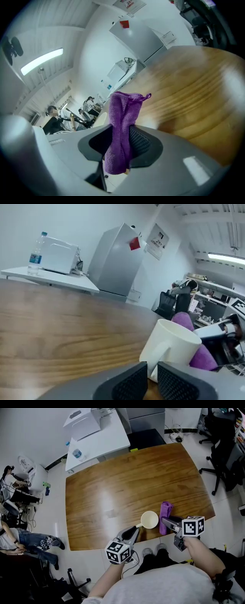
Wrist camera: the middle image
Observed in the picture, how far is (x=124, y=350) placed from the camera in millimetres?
189

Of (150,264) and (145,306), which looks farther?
(145,306)

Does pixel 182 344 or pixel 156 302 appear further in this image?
pixel 156 302

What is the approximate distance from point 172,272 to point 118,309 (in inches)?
94.60

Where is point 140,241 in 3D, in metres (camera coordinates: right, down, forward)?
(0.210, -0.852, 1.231)

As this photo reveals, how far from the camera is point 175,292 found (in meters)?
1.155

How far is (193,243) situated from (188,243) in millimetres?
277

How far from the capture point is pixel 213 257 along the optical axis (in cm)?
170.8

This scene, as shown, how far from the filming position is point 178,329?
13.9cm

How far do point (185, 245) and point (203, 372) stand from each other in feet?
10.929

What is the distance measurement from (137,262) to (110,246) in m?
0.444

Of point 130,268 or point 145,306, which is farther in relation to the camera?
point 145,306

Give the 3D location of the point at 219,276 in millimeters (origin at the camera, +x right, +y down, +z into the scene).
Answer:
(3284, -1081, 2192)

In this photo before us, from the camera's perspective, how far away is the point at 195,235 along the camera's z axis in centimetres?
197.7

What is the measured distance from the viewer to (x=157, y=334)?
12.9cm

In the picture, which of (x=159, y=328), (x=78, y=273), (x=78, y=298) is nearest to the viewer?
(x=159, y=328)

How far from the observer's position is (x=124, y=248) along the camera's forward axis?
1164 millimetres

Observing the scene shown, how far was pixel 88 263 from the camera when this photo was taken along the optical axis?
1.586m

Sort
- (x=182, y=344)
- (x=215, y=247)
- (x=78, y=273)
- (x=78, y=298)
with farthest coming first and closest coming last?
(x=215, y=247)
(x=78, y=273)
(x=78, y=298)
(x=182, y=344)

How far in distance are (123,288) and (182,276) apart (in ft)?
7.543

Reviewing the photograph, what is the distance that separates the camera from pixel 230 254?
151.5cm

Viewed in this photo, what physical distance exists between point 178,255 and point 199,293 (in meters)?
1.371

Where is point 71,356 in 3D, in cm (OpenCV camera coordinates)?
(-8.6, 8.3, 13.5)
